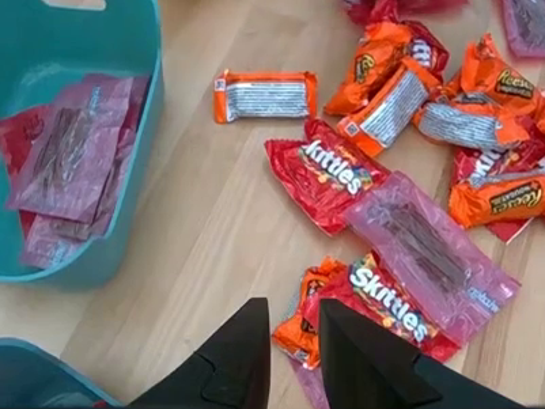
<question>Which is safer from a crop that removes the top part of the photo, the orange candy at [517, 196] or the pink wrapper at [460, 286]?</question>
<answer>The pink wrapper</answer>
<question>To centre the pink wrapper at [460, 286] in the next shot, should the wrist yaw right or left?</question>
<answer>Right</answer>
